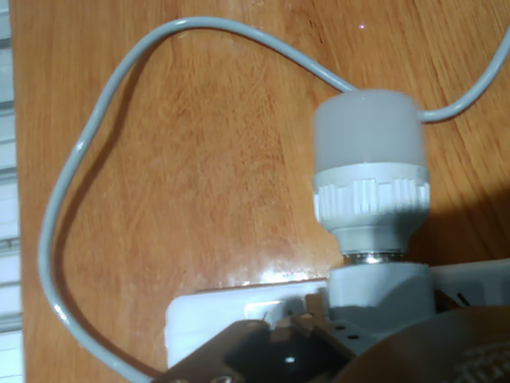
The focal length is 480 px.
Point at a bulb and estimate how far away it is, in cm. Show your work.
Pixel: (372, 176)
Edges: (371, 90), (371, 261)
Size in the image = 261 − 90 = 171 px
Real size ≈ 6.9 cm
Depth = focal length × real size / size in the image = 480 × 6.9 / 171 = 19.4 cm
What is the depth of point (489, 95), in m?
0.285
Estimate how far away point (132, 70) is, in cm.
30.6
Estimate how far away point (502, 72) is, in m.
0.286
